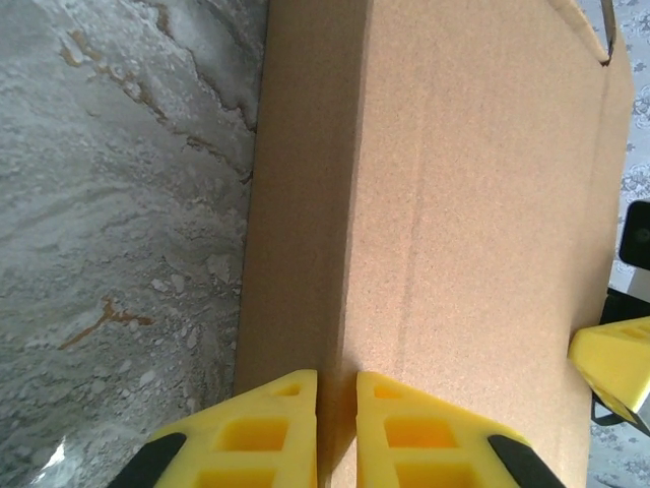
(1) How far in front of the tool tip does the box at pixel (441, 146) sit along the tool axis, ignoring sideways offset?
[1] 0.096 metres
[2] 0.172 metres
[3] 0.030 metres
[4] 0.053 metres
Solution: 4
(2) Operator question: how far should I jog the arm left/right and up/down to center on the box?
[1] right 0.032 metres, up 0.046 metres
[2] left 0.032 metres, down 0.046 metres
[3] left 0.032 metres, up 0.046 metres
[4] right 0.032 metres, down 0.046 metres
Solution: 1
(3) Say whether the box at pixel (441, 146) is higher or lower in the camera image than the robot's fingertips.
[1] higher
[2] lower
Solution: 1
